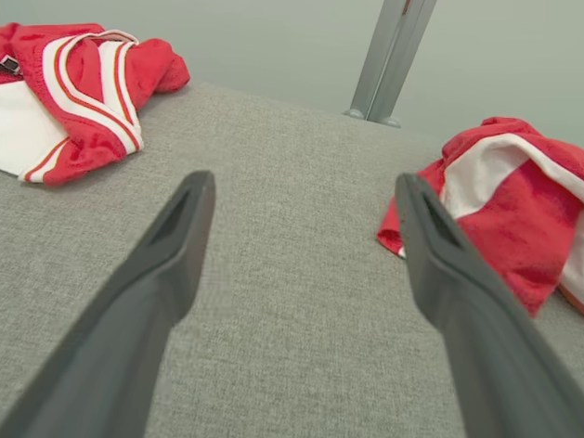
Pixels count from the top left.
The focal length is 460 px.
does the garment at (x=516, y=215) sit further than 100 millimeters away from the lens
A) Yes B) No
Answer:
A) Yes
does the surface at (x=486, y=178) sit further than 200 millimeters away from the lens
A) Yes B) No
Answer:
A) Yes
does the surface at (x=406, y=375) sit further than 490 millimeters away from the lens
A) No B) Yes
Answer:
A) No
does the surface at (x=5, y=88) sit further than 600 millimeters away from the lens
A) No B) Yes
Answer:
A) No
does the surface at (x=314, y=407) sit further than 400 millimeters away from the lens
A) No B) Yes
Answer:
A) No
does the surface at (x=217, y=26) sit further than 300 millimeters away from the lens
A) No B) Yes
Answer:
B) Yes
